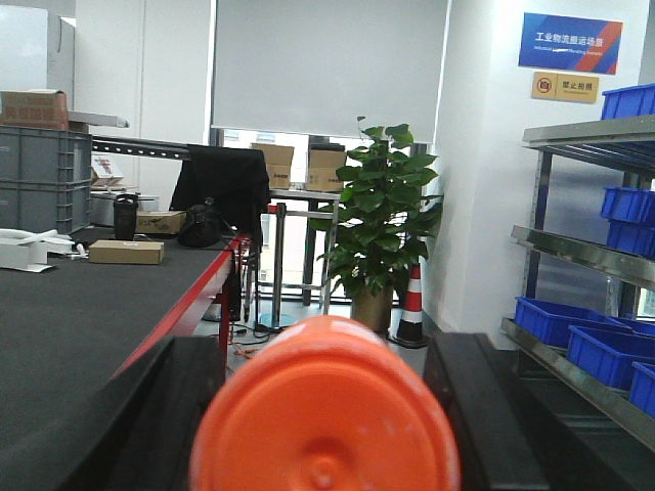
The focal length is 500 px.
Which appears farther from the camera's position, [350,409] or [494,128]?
[494,128]

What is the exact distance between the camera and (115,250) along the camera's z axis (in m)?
1.68

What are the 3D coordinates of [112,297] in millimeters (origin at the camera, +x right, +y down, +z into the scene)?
(-527, 191, 1310)

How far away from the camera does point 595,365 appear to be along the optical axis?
6.759 ft

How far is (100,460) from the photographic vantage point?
0.07 metres

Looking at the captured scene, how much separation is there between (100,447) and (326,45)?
12.387 ft

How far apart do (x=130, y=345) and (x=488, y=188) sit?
2272 mm

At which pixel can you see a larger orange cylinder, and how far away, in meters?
(329, 418), 0.084 meters

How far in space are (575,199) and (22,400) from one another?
9.241 feet

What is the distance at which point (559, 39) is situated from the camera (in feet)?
9.07

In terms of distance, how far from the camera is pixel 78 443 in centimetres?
7.5

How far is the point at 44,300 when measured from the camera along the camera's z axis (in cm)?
124.9

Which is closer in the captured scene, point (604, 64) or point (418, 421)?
point (418, 421)

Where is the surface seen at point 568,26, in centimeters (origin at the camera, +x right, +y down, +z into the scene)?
(135.4, -106.3, 276.1)

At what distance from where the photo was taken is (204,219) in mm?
2021

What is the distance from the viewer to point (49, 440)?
76 millimetres

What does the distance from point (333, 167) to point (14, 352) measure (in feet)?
8.18

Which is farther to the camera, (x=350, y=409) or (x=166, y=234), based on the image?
(x=166, y=234)
